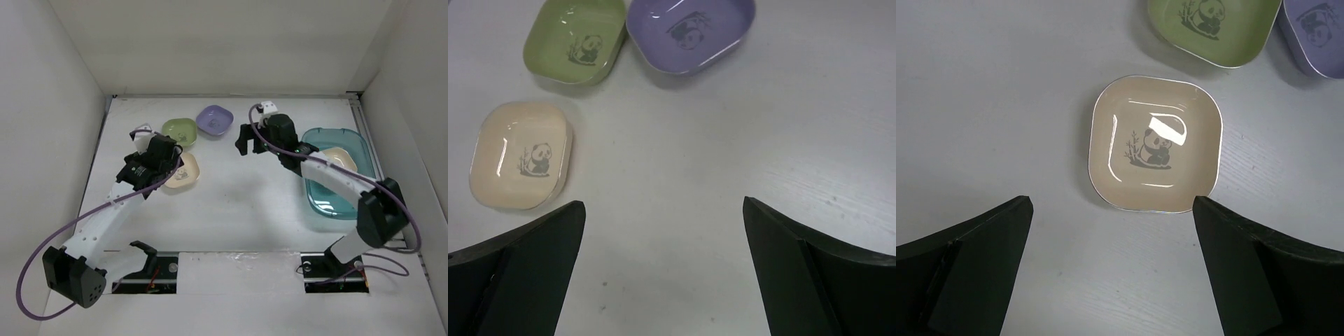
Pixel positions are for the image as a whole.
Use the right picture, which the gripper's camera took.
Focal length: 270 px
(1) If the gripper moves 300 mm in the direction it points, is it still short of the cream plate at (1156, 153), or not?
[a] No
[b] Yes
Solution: a
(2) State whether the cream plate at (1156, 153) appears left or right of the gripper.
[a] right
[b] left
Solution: a
